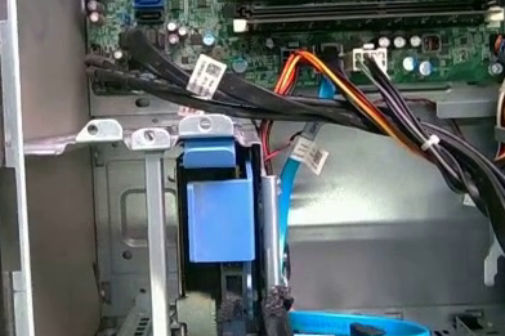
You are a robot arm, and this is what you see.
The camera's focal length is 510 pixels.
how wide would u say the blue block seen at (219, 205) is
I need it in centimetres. Something like 2.1 cm.
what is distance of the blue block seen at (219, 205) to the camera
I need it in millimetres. Roughly 163 mm.
